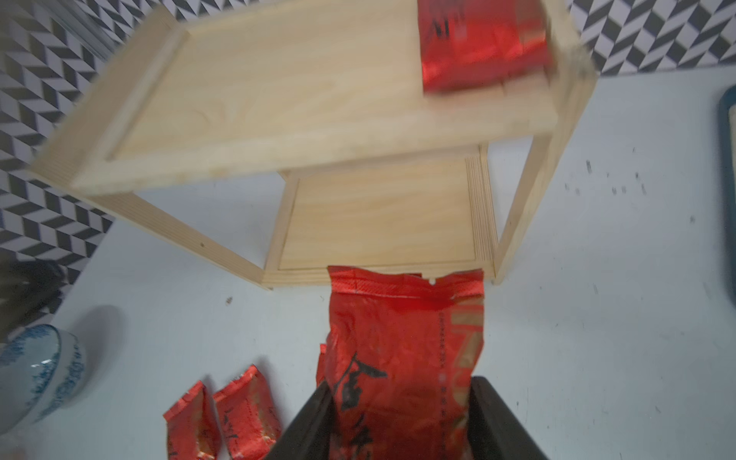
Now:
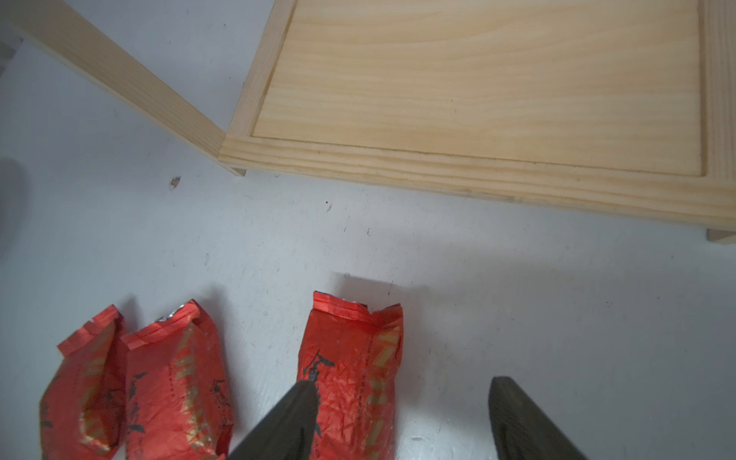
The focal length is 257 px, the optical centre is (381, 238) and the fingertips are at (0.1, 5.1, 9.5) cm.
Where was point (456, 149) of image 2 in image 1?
[379, 262]
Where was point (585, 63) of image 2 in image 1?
[427, 215]
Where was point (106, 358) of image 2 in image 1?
[203, 410]
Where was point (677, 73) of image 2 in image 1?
[462, 216]
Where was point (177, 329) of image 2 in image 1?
[245, 382]
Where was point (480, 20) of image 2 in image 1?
[383, 199]
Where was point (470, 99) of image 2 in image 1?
[383, 236]
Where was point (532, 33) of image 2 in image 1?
[404, 202]
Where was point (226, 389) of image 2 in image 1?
[274, 412]
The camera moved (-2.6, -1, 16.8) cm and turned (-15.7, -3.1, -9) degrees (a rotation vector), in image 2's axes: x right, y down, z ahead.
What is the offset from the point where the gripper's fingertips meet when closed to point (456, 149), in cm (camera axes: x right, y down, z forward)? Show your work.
Match in image 1: (379, 262)
Lens distortion: small
Corrected for the turn = (379, 262) rotated by (15.7, 3.1, 9) degrees = (395, 192)
Shift in x = 395 − 456 = -61 px
Pixels from centre = 395 − 381 = 14 px
Depth = (focal length × move right − pixels from centre × move ahead) / shift = (257 × (-2.6) − 14 × 16.8) / (-61) = (-668.2 − 235.2) / (-61) = -903.4 / (-61) = 14.8 cm
Right of the camera ≈ 4.3 cm
Down from the camera ≈ -4.8 cm
Offset = (right, down, depth) − fingertips = (4.3, -4.8, 14.8) − (0.1, 5.1, 9.5) = (4.2, -9.9, 5.3) cm
Is that point where the fingertips would close? no
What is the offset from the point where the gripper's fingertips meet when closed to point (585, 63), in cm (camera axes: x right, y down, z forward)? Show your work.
Match in image 1: (427, 215)
Lens distortion: small
Corrected for the turn = (427, 215) rotated by (15.7, 3.1, 9) degrees = (454, 149)
Shift in x = 454 − 585 = -131 px
Pixels from centre = 454 − 381 = 73 px
Depth = (focal length × move right − pixels from centre × move ahead) / shift = (257 × (-2.6) − 73 × 16.8) / (-131) = (-668.2 − 1226.4) / (-131) = -1894.6 / (-131) = 14.5 cm
Right of the camera ≈ 11.5 cm
Down from the camera ≈ -9.3 cm
Offset = (right, down, depth) − fingertips = (11.5, -9.3, 14.5) − (0.1, 5.1, 9.5) = (11.4, -14.4, 5.0) cm
Is that point where the fingertips would close? no
